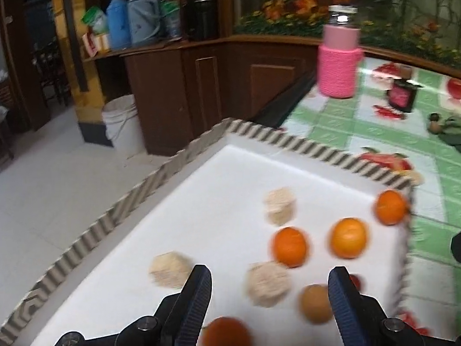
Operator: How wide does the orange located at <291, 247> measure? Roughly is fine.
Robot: 3 centimeters.
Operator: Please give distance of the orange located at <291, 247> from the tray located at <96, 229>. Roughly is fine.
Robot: 15 centimeters.
